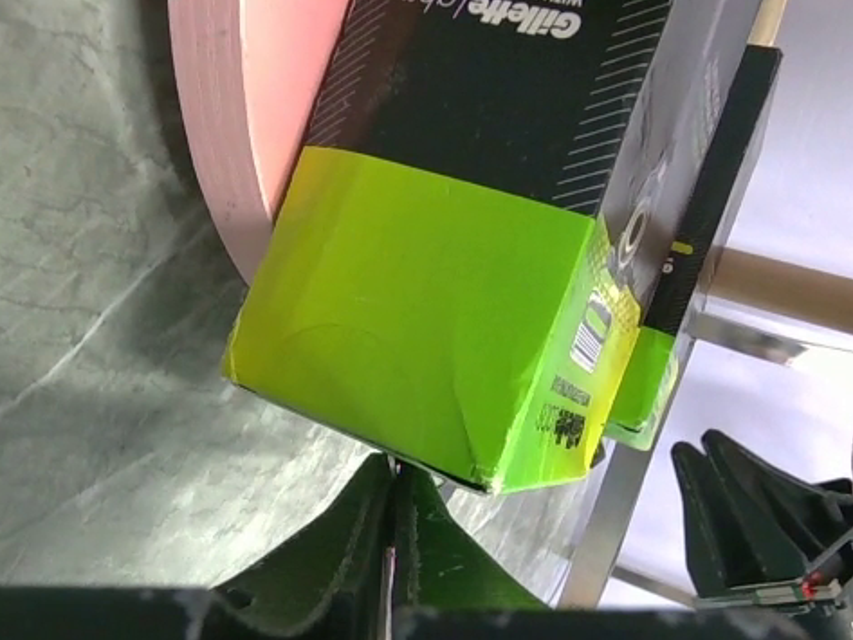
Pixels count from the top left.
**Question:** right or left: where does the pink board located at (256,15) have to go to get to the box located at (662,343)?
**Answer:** Right.

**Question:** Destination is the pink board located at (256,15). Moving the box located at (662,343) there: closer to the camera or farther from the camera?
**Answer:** Closer.

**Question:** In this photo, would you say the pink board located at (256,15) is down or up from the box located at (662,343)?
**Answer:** Up.

